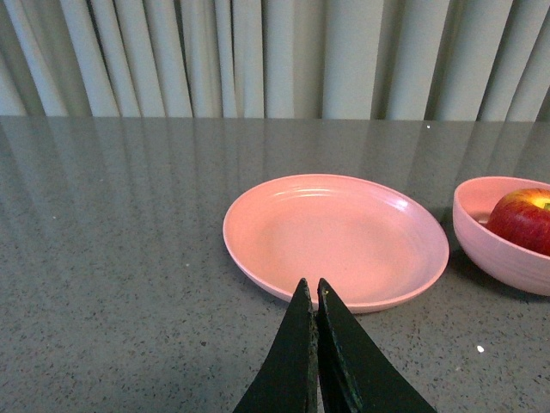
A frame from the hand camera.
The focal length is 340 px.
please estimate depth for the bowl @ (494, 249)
25.1 centimetres

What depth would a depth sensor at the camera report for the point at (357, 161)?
50.6 centimetres

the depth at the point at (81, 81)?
63.9 centimetres

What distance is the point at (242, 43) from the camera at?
58.5 centimetres

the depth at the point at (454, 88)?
64.7 centimetres

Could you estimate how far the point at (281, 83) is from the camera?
63.6 centimetres

